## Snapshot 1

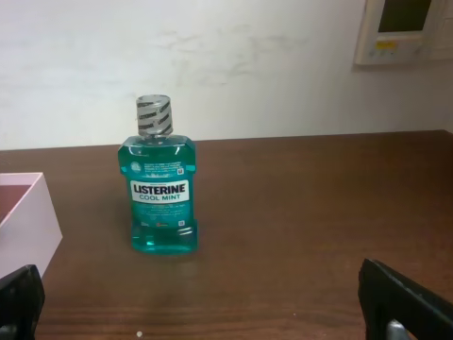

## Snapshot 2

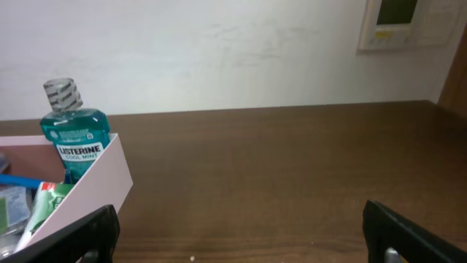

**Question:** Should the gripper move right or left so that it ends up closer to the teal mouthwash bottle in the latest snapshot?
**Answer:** left

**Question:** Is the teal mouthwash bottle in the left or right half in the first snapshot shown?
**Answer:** left

